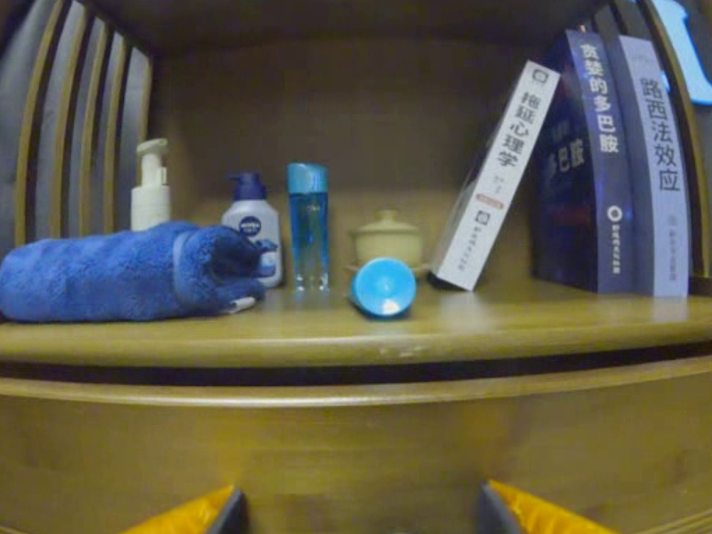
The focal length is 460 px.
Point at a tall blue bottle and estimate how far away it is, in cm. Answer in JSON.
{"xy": [307, 225], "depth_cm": 44.3}
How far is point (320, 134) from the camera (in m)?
0.51
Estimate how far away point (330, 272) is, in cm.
50.5
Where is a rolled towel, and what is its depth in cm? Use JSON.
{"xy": [126, 273], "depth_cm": 23.5}
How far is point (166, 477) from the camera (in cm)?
14.6
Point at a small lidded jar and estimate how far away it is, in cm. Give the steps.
Position in the image: (388, 239)
Opposite edges: (348, 233), (424, 245)
Apparent size = √((424 - 348)² + (245 - 233)²) = 77 px
True size ≈ 7.4 cm
Depth = focal length × true size / apparent size = 460 × 7.4 / 77 = 44.2 cm
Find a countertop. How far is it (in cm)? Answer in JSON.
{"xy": [575, 329], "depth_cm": 19.2}
